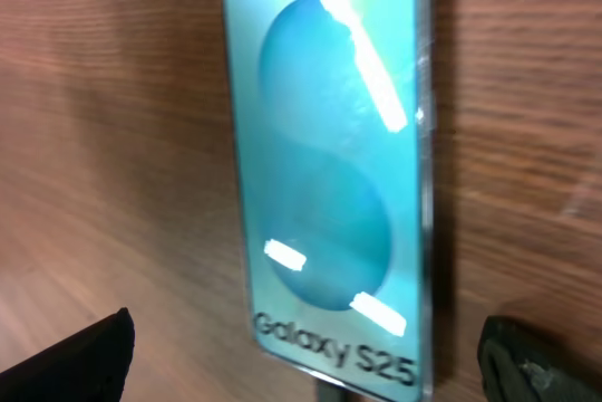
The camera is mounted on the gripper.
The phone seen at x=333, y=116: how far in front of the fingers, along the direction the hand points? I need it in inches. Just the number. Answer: 1.2
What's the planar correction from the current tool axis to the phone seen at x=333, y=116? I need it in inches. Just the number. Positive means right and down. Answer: 0.3, -2.0
